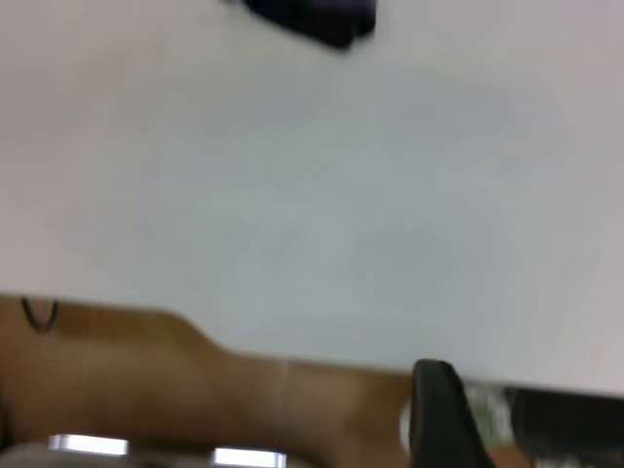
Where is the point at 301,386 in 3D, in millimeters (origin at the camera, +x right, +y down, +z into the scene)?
(-4, 122, 490)

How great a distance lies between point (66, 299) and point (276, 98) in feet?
0.726

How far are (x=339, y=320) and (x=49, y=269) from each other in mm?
222

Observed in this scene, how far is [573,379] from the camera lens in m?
0.424

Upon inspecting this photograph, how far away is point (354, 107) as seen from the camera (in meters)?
0.467

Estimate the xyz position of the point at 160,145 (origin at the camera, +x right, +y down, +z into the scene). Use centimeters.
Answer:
(-11.4, -7.3, 46.6)

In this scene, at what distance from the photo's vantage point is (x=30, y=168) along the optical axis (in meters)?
0.465

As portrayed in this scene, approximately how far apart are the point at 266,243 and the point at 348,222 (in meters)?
0.064

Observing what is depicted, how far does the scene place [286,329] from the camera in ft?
1.433

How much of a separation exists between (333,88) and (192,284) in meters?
0.189

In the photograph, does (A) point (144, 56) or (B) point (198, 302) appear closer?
(B) point (198, 302)

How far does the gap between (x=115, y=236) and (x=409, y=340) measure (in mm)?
234

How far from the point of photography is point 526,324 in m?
0.432

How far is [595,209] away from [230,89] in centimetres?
29.3

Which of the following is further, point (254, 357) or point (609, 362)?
point (254, 357)

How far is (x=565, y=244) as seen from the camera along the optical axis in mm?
443

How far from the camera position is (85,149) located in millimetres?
467

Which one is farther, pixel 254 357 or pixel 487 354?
pixel 254 357

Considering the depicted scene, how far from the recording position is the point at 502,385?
432mm

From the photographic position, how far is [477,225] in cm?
44.7

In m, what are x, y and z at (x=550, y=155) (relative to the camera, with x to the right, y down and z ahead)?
(0.186, -0.064, 0.456)
